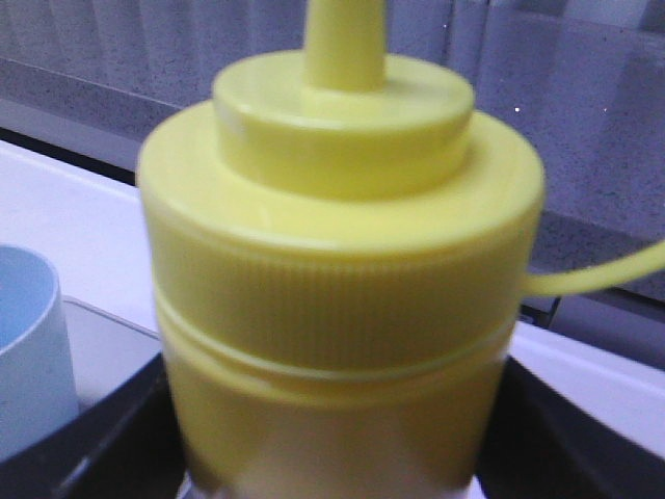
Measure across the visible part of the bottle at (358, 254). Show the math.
True size ≈ 7.0 cm
Opposite edges: (187, 452), (481, 113)
Size in pixels = sqrt((481 - 187)^2 + (452 - 113)^2) = 449 px
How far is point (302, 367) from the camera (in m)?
0.065
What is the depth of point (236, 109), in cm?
6.7
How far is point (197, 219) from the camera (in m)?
0.063
